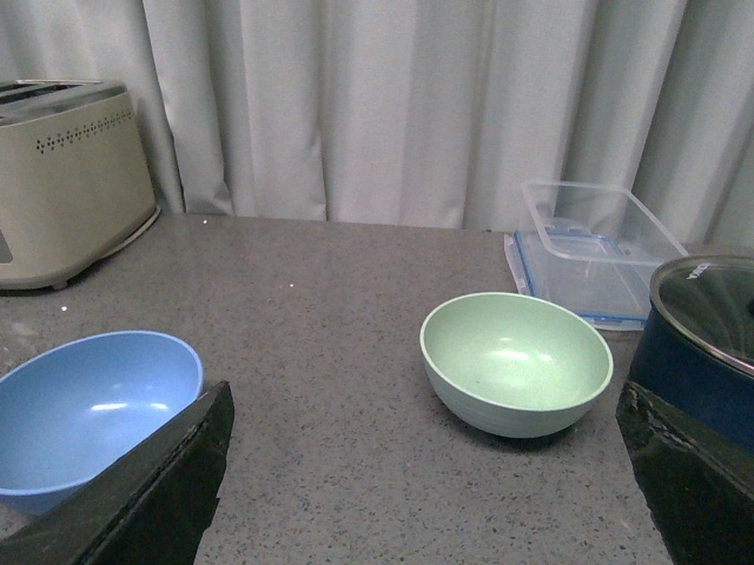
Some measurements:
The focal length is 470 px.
Which direction, right or left, in the camera's frame, would you tell someone to slide the pot lid so it sits level with the gripper side to side?

left

Which side border of the image, left or right, has less space between it and the pot lid?

right

Does the left side of the frame lie nearer to the green bowl at pixel (516, 365) than the right side does?

no

